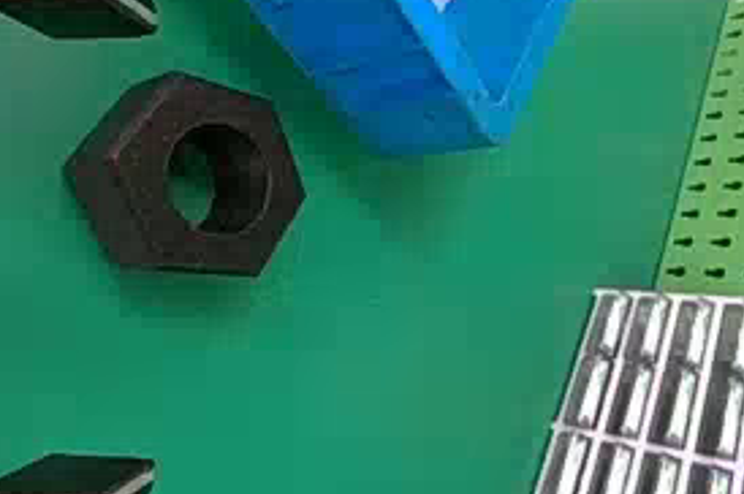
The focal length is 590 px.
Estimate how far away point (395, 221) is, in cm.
42.5
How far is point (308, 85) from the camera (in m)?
0.37
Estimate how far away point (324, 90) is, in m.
0.35
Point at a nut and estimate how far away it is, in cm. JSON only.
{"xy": [177, 112], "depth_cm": 24.6}
